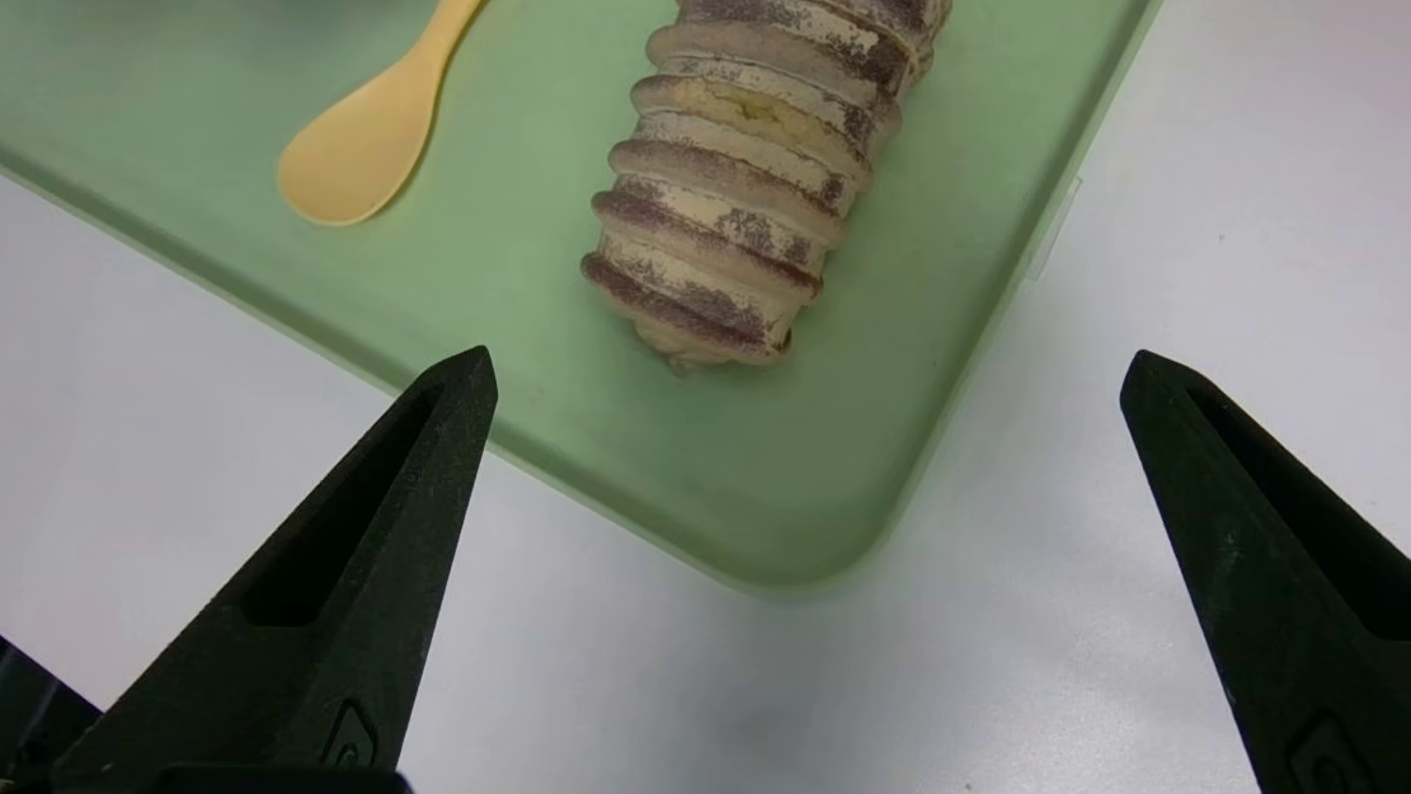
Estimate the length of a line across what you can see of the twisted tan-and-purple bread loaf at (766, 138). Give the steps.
True size ≈ 6.4 cm
Edge pixels: (632, 89), (871, 178)
Apparent size = √((871 − 632)² + (178 − 89)²) = 255 px
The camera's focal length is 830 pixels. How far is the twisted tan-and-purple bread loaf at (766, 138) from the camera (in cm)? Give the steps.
Distance = focal length × true size / apparent size = 830 × 6.4 / 255 = 20.8 cm
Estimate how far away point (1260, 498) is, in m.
0.084
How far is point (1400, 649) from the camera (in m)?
0.067
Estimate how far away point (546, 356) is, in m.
0.245
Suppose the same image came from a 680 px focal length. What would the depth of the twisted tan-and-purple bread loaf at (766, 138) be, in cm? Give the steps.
Distance = focal length × true size / apparent size = 680 × 6.4 / 255 = 17.1 cm
